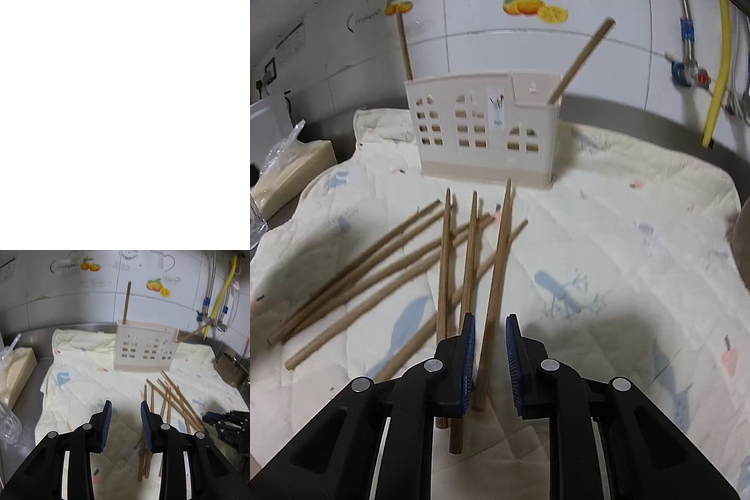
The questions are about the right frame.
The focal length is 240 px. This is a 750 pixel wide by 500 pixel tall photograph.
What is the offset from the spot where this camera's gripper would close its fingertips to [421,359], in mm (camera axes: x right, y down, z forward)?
(-45, 28, 8)

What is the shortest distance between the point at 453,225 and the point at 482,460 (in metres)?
0.204

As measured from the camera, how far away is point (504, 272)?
0.191 m

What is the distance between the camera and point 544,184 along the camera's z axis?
0.939ft

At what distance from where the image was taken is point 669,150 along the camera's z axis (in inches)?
11.23

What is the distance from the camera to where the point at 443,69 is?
0.320 metres

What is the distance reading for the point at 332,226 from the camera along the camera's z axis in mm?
244

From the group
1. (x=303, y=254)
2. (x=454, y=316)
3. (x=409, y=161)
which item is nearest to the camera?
(x=454, y=316)

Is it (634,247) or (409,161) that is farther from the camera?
(409,161)

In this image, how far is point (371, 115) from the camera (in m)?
0.355

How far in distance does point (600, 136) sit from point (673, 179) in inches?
5.44

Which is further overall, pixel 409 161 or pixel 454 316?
pixel 409 161

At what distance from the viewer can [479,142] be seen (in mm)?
264

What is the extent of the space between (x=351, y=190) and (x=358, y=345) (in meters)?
0.264

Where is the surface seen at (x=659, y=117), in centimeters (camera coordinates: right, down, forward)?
(24.9, -20.9, 26.4)

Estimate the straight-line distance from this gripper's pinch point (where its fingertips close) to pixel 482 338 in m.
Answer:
0.028

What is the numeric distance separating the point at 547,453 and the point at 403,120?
18.61 inches

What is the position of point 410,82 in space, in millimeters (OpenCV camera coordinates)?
(-108, -213, 228)

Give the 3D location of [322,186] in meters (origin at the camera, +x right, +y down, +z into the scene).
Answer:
(-0.302, -0.115, 0.314)

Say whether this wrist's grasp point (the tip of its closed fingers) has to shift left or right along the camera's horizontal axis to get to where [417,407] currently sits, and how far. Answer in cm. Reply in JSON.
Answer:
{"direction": "left", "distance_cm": 1.8}

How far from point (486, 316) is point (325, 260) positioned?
0.602 feet

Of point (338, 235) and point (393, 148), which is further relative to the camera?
point (393, 148)

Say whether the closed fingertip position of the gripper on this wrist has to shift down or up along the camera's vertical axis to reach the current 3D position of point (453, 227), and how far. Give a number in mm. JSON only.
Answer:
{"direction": "up", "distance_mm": 65}

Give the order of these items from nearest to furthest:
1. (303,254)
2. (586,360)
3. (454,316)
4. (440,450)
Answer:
1. (440,450)
2. (586,360)
3. (454,316)
4. (303,254)

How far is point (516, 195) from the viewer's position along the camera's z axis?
0.907 ft

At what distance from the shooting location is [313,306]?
0.159 metres

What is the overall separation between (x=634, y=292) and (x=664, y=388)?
8.4 cm
